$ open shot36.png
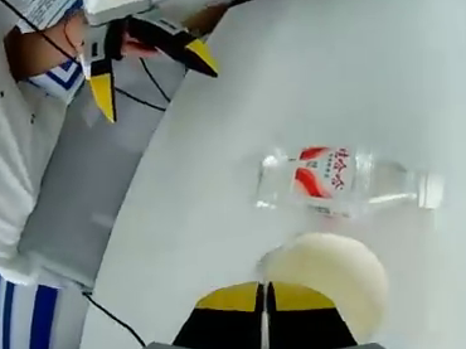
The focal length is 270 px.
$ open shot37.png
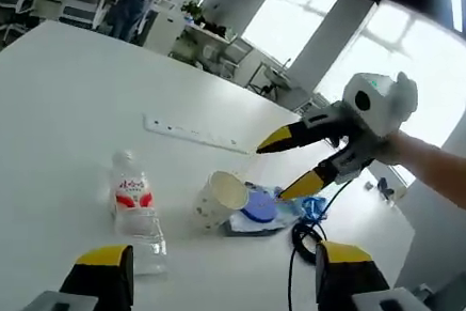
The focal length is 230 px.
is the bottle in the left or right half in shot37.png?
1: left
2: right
1: left
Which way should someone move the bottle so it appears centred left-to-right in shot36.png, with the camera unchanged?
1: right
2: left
2: left
